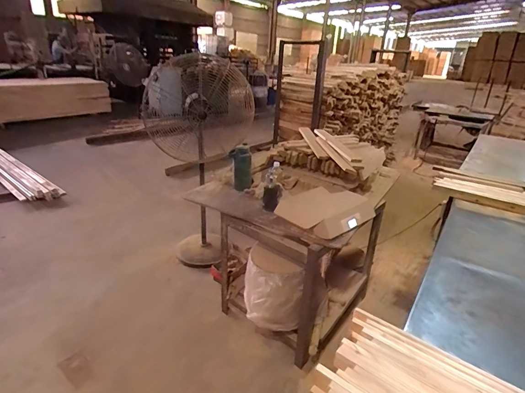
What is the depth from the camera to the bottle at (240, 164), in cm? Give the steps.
Edge pixels: (239, 144), (244, 190)
Actual size parallel to the image plane ≈ 25.5 cm
Size in pixels = √((244 - 239)² + (190 - 144)²) = 46 px
Focal length ≈ 330 px
Distance = focal length · actual size / size in pixels = 330 · 25.5 / 46 = 182.9 cm
